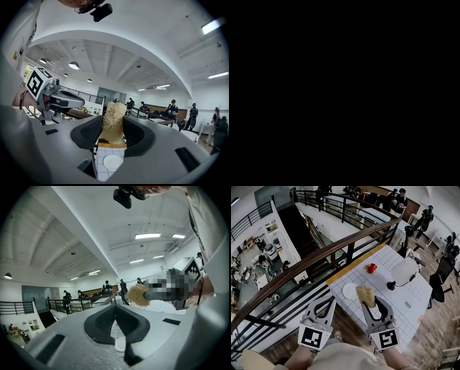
Does the camera see the scrubber near (137, 294) at a greater distance than point (124, 264)?
[1] Yes
[2] No
Answer: [2]
Work out whether point (80, 247) or point (102, 257) is the more distant one.
[1] point (102, 257)
[2] point (80, 247)
Answer: [2]
Which sits in front relative to the camera, point (89, 264) or point (158, 272)?
[1] point (158, 272)
[2] point (89, 264)
Answer: [2]
Camera distance of point (96, 263)?
[1] 4.21m
[2] 7.81m
[3] 26.80m
[4] 14.46m
Answer: [1]
If you stretched a string from the scrubber near (137, 294) straight to point (80, 247), how long would it be?
[1] 3.26m
[2] 0.83m
[3] 1.64m
Answer: [1]
What depth does the camera see point (121, 249) at?
[1] 3.29m
[2] 6.81m
Answer: [1]
need distance point (158, 272) to point (96, 263)
[1] 12.98m
[2] 3.04m
[3] 6.29m
Answer: [3]
dist point (121, 249) to point (102, 257)?
[1] 1.12m
[2] 2.30m
Answer: [2]
